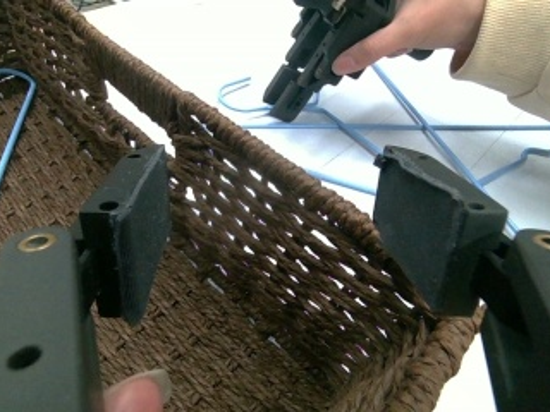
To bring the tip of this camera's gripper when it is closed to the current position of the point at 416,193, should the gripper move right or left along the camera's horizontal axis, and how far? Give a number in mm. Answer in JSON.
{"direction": "right", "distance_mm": 38}

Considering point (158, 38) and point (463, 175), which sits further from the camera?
point (158, 38)

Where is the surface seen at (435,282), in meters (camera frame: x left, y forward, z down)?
(-0.037, 0.088, 0.018)

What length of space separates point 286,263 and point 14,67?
12.27 inches

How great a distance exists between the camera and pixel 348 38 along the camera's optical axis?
28.2 centimetres

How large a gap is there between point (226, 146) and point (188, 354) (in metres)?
0.118

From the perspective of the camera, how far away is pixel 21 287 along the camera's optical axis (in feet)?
0.196

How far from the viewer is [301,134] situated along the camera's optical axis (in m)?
0.348

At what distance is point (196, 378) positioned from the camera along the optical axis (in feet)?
0.644

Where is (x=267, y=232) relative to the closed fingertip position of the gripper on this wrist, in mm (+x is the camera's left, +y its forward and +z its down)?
(1, 66, 17)

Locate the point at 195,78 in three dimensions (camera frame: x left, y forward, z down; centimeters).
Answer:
(8.3, 38.0, -13.2)

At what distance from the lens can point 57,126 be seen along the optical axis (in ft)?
0.974

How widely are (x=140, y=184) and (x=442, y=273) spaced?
0.072 metres

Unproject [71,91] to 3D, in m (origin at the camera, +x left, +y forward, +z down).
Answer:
(0.146, 0.256, -0.082)

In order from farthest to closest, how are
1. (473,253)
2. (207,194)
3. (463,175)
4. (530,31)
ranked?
(463,175) → (530,31) → (207,194) → (473,253)

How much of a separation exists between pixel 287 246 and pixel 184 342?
0.299 ft

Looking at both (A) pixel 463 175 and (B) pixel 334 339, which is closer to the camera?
(B) pixel 334 339

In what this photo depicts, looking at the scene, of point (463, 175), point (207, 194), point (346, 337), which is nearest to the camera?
point (346, 337)

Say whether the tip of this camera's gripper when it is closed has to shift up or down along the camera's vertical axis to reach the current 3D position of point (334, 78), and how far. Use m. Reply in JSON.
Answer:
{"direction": "up", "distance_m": 0.098}

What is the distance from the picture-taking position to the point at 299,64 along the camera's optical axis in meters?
0.340

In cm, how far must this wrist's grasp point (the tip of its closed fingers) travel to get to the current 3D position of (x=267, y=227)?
6.6

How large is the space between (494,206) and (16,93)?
0.374 m

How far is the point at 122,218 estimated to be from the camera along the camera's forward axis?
2.92 inches

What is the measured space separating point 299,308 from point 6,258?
138 millimetres

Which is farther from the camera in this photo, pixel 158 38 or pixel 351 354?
pixel 158 38

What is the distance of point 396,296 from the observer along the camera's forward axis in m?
0.139

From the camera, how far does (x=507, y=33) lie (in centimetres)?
27.9
